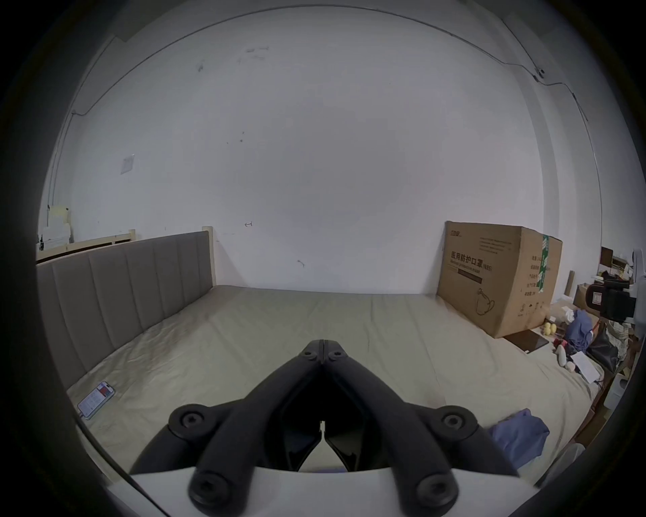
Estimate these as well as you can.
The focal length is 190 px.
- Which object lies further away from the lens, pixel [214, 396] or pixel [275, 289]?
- Pixel [275, 289]
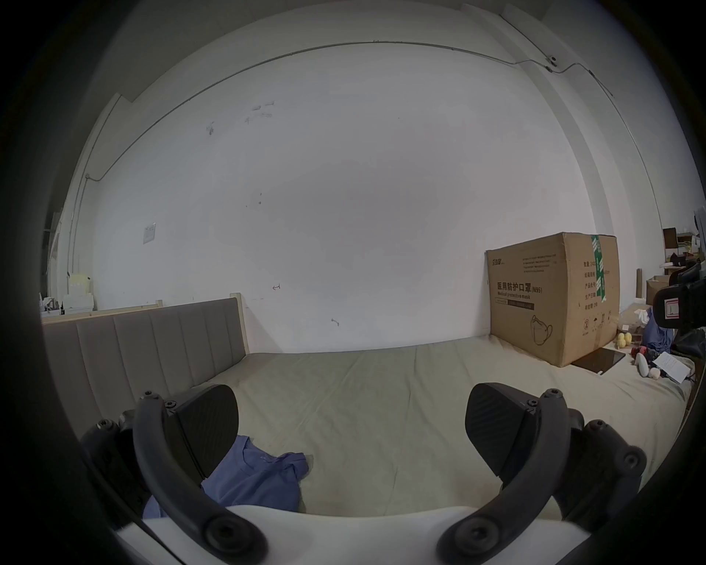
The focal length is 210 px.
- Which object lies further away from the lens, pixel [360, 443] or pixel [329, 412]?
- Pixel [329, 412]
